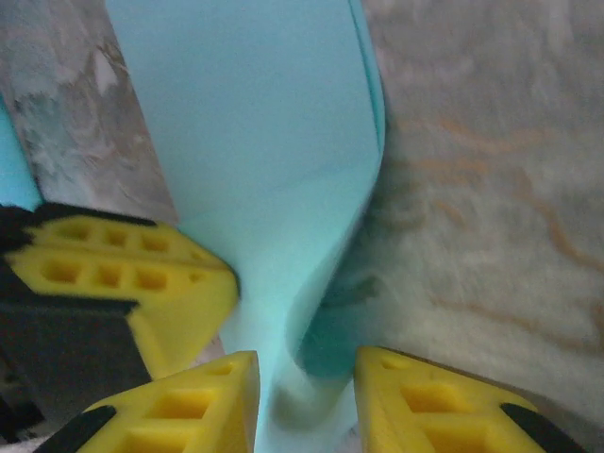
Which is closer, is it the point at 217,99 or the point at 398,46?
the point at 398,46

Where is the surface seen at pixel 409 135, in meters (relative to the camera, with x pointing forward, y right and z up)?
(0.075, 0.022, 0.019)

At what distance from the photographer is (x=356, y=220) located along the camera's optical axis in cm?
8.9

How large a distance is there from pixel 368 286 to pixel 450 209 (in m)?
0.030

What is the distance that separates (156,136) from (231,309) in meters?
0.074

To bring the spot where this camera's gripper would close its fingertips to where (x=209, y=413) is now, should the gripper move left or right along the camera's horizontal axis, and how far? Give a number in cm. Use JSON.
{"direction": "left", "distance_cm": 1.7}

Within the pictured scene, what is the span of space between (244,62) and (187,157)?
46mm

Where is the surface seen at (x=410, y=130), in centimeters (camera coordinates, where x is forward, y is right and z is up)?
(7.5, 2.2, 2.0)

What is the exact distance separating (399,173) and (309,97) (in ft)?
0.098

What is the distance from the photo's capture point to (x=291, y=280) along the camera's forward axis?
111 mm

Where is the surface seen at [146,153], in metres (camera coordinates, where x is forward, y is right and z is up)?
(0.155, -0.066, 0.031)

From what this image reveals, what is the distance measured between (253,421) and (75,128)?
0.193m

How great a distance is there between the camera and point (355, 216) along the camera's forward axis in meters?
0.089

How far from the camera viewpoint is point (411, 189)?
7.8 centimetres

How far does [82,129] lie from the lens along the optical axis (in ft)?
0.650

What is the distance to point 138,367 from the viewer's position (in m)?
0.106

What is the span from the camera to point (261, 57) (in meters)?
0.097

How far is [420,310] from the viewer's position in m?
0.084

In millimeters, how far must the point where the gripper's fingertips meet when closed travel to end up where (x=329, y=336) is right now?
15

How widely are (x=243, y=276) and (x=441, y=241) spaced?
73mm

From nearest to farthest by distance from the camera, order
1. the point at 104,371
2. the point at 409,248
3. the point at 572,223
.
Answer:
the point at 572,223 < the point at 409,248 < the point at 104,371

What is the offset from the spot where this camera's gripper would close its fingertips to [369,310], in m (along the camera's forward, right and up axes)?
(0.001, 0.016, 0.014)

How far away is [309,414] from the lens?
0.376ft

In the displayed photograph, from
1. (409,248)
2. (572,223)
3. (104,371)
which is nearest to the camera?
(572,223)

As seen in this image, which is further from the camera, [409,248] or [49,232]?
[49,232]

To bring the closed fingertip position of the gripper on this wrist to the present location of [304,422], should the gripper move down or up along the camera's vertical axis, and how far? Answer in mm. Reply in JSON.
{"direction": "down", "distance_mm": 27}

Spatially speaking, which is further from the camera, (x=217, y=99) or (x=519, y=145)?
(x=217, y=99)
